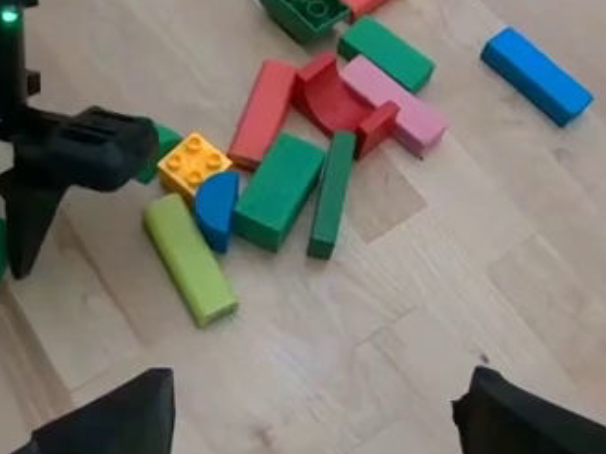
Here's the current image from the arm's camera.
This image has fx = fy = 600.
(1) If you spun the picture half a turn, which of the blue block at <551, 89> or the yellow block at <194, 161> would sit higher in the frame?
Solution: the yellow block
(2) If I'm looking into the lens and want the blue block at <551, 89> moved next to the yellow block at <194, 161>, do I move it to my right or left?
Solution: right
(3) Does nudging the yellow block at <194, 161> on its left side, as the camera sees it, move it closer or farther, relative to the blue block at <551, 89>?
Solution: closer
